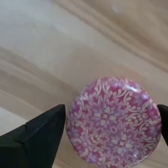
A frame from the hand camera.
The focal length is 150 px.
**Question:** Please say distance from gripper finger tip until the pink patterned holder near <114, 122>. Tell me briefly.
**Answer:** From the fingertips, the distance to the pink patterned holder near <114, 122> comes to 0.016 metres.

